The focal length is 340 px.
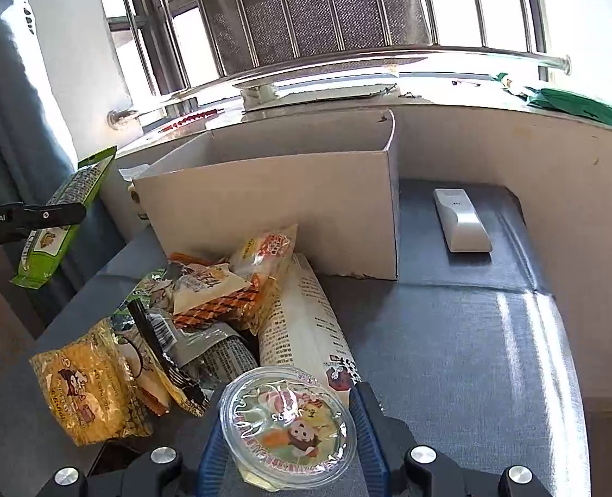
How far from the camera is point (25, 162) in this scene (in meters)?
0.520

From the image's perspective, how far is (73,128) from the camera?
66.8 centimetres

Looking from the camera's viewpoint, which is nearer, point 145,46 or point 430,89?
point 430,89

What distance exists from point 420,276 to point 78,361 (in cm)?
29.1

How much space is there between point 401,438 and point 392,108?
1.508 ft

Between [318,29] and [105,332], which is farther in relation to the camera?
[318,29]

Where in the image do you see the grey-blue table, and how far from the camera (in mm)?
(460, 365), 204 mm

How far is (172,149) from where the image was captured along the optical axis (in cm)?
58.8

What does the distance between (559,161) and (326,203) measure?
1.298 feet

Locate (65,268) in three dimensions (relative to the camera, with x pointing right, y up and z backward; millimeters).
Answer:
(-584, -24, -665)

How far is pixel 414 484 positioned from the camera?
6.2cm

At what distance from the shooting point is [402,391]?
19.7 cm

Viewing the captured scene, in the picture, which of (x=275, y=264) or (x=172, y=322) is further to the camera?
(x=275, y=264)

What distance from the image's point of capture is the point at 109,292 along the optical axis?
1.231 feet

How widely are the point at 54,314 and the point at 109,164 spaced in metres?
0.786

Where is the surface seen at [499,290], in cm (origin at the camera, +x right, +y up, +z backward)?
(17.0, -3.0, -25.7)

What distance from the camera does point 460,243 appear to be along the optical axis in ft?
1.003

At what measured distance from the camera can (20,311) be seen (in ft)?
2.421
